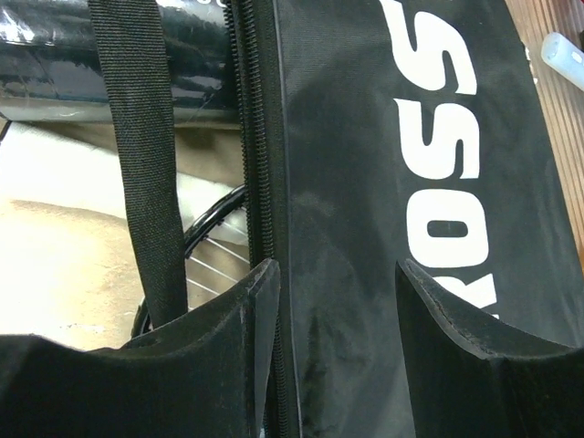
How much further along its pointing direction must the tool tip go to reach the level of the long black tube at (23, 67)? Give it in centimetres. Leave out the unit.
3.2
How far left or right of the fingertips is the long black tube at (23, 67)? Give it in centimetres. Leave out the unit. Use signs: + is right.
-9.6
